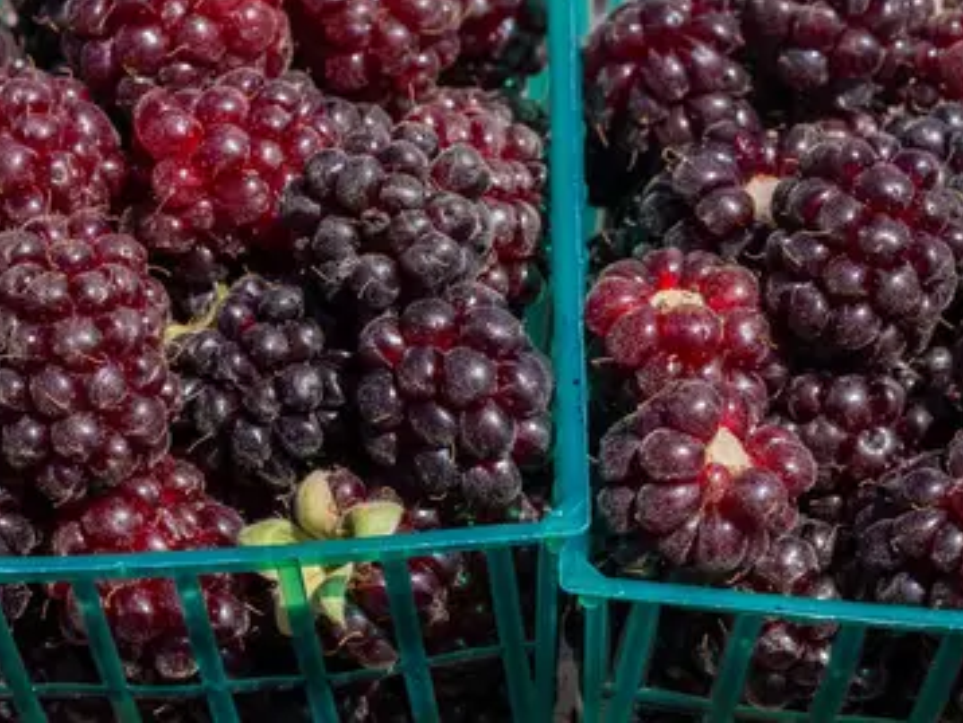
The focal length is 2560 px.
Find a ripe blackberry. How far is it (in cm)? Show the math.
Location: (68, 353)
Endpoints: (41, 219), (92, 490)
Size in the image = √((92 - 41)² + (490 - 219)²) = 276 px
True size ≈ 3.2 cm
Distance = focal length · true size / size in the image = 2560 · 3.2 / 276 = 29.7 cm
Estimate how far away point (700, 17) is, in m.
0.350
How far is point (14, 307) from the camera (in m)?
0.296
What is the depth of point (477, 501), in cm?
29.4
